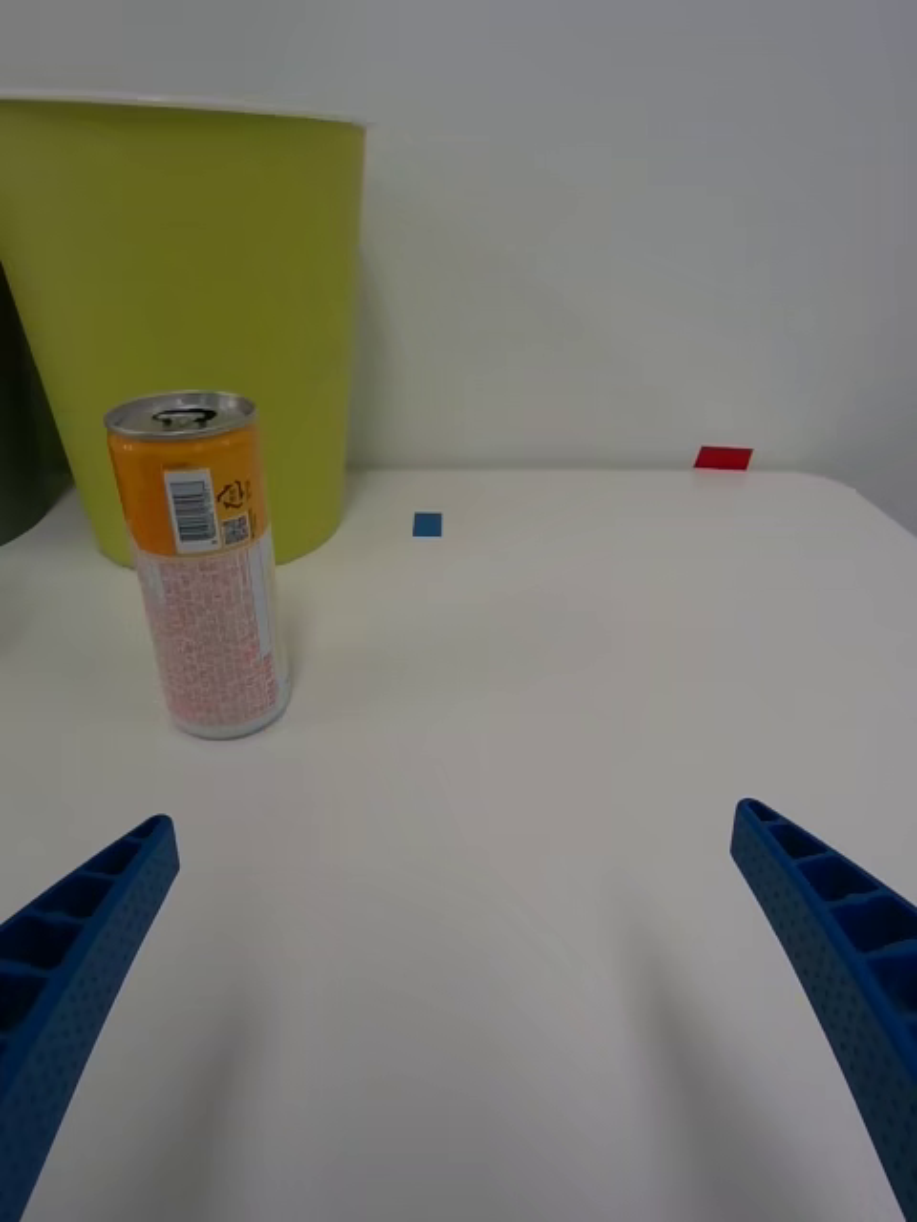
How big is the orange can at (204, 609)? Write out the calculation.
Real size ~ 13.9 cm
Edges: (177, 391), (220, 738)
Size in the image = sqrt((220 - 177)**2 + (738 - 391)**2) = 350 px
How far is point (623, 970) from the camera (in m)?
0.23
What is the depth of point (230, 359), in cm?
37.6
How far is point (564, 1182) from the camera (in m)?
0.18
